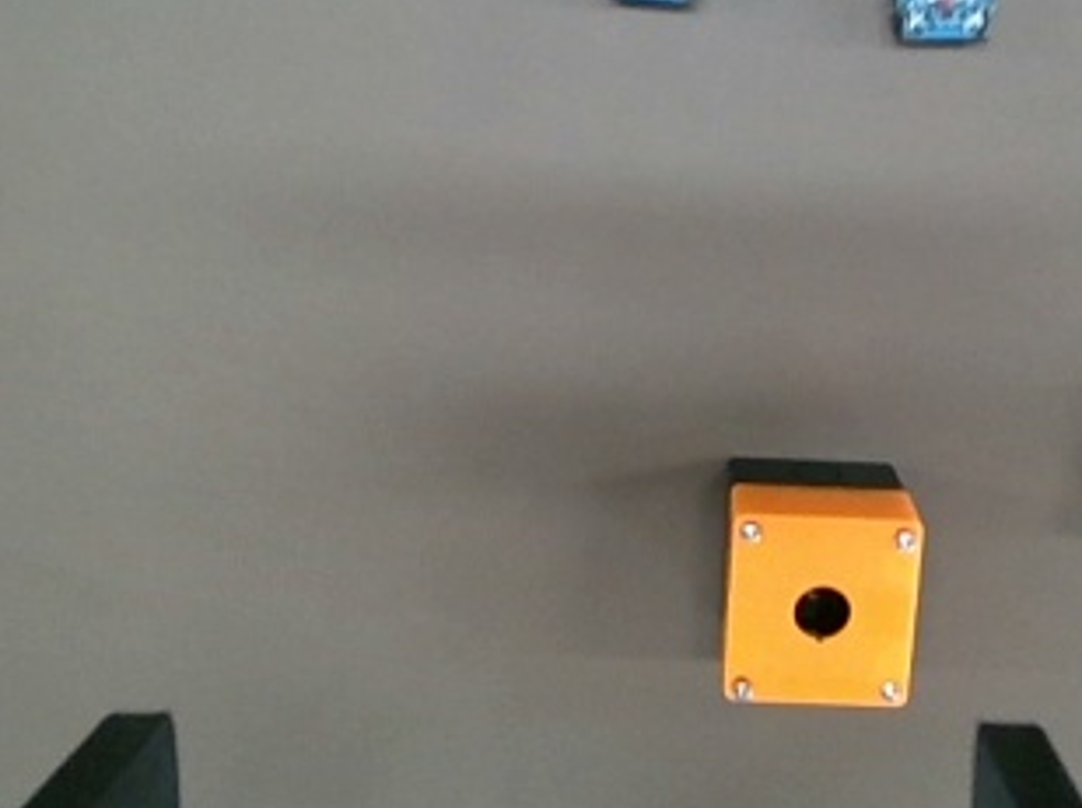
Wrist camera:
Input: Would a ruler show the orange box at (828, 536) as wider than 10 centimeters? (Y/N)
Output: N
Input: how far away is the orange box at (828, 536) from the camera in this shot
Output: approx. 51.3 centimeters
